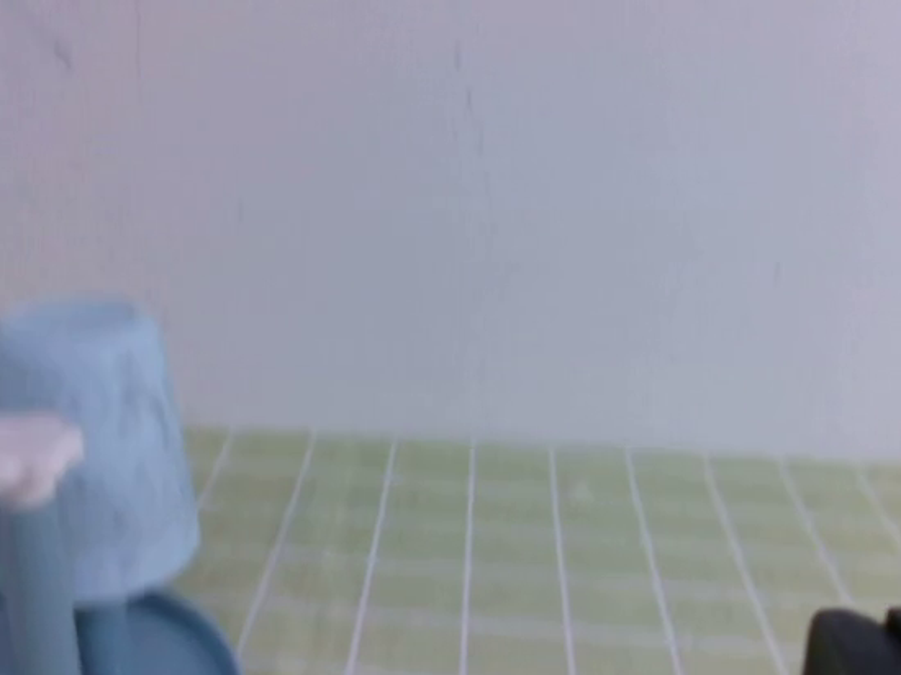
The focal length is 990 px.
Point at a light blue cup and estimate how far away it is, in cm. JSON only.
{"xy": [82, 359], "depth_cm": 32.9}
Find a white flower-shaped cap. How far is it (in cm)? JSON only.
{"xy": [17, 457], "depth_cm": 27.4}
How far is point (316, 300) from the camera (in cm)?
57.8
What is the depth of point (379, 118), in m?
0.528
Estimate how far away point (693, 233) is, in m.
0.568
